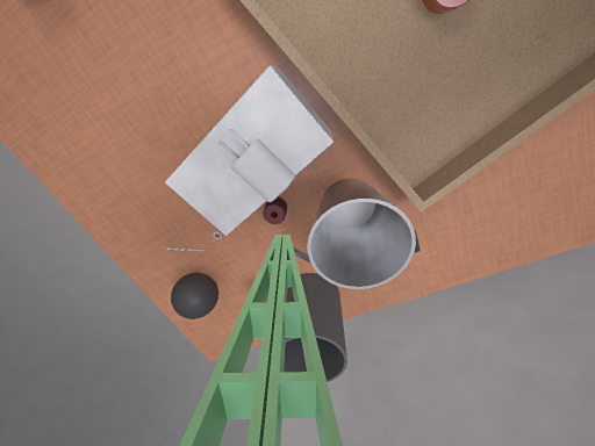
Q1. Find the real distance, not the image one, between the cup at <359, 237> and the box at <251, 121>.
[A] 81 mm
[B] 165 mm
A1. B

Q2. Is the gear at <277, 207> less than 500 mm out from the lens?
[A] No
[B] Yes
A2. B

Q3. What depth does the camera see the mug at <323, 325> at?
[A] 590 mm
[B] 1234 mm
[C] 282 mm
A3. C

Q4. Which of the cup at <359, 237> and the charger at <260, 168> is the camera farther from?
[A] the cup
[B] the charger
A4. A

Q5. At what distance from the camera does the ball at <194, 295> appear?
[A] 321 mm
[B] 153 mm
[C] 673 mm
A5. A

